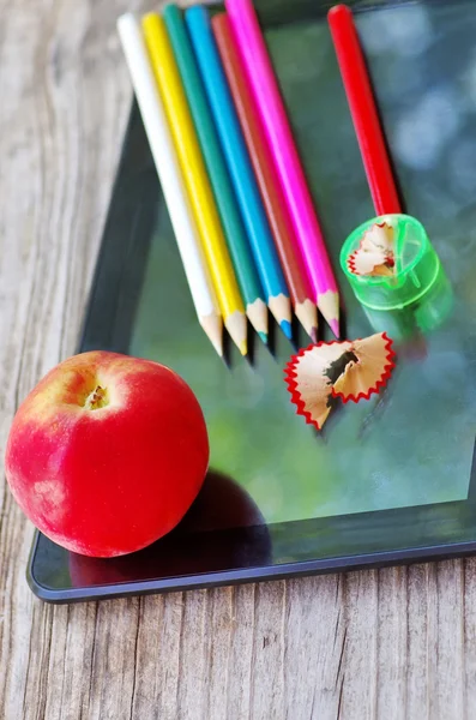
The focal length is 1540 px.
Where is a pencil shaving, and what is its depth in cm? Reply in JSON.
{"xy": [337, 375], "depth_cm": 54.2}
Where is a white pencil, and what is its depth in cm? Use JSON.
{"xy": [170, 179], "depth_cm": 61.3}
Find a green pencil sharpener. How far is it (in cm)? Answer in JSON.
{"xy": [404, 281], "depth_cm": 55.7}
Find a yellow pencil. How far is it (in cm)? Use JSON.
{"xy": [196, 178], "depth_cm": 61.0}
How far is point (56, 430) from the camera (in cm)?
50.2
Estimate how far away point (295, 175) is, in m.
0.599
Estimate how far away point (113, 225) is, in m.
0.624
